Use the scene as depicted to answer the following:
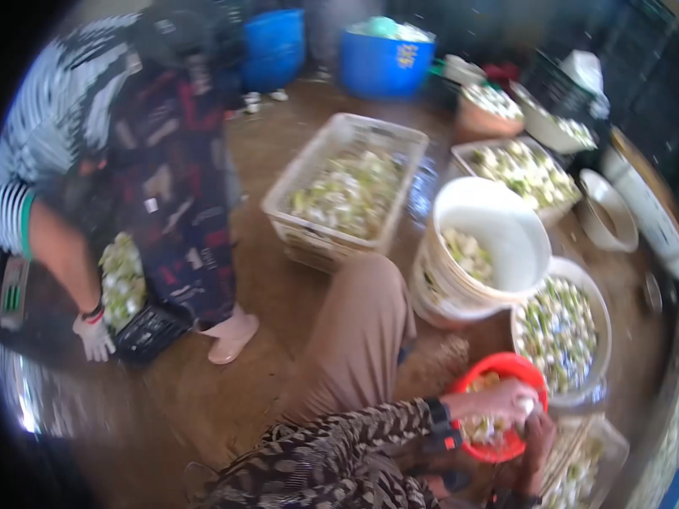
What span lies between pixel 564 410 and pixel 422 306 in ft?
2.07

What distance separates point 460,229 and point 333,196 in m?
0.41

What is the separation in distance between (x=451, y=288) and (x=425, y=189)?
0.66 meters

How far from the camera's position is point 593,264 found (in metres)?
0.89

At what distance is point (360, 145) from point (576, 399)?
124.8 centimetres

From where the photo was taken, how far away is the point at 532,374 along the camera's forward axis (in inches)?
18.39

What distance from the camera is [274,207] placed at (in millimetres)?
726

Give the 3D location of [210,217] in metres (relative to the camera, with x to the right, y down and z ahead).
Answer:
(-0.225, -0.064, 0.409)

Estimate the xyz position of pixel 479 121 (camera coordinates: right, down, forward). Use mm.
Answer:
(574, -582, 886)

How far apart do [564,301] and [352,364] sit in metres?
0.85

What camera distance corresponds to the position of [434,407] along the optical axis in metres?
0.33

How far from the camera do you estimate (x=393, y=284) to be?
0.40m

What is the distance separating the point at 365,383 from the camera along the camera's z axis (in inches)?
15.06

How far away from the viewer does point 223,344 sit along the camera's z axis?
2.391 ft

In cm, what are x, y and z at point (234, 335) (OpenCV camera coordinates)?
(-33.3, 24.5, 73.2)

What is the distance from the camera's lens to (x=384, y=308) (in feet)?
1.26

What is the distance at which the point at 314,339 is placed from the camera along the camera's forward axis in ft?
1.38

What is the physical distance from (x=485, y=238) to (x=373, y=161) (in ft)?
1.46
